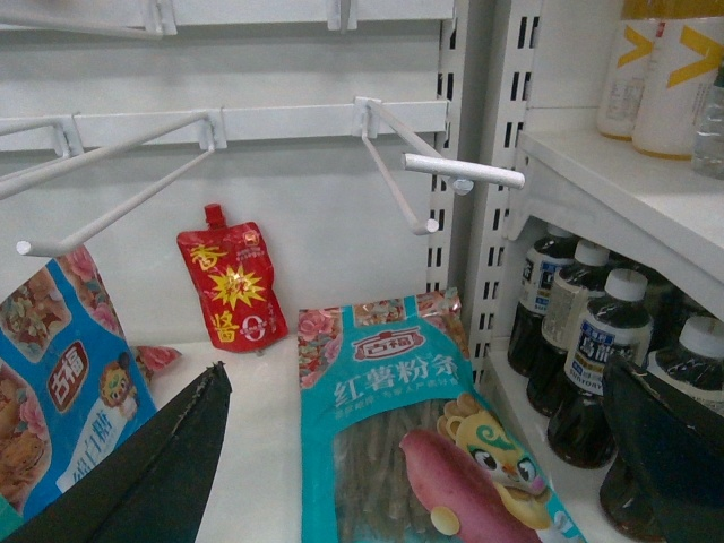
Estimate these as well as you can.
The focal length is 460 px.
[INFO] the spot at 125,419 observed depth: 0.314m
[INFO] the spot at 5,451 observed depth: 0.216m
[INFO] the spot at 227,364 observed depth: 0.525m
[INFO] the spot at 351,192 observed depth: 0.497m
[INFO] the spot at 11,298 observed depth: 0.239m
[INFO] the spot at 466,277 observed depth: 0.608m
